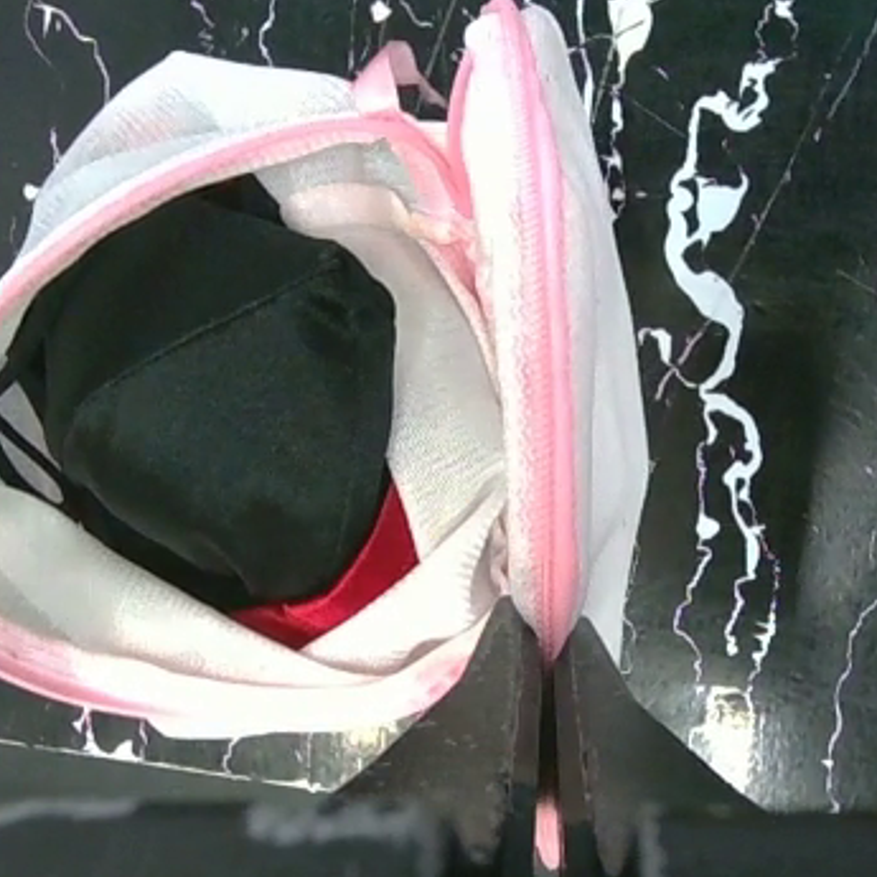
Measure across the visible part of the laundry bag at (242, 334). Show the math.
Real size: about 15.2 cm
Opposite edges: (194, 56), (311, 730)
Size in pixels = sqrt((311 - 194)^2 + (730 - 56)^2) = 684 px
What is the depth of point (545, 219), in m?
0.121
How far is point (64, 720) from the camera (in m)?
0.355
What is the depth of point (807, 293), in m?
0.299
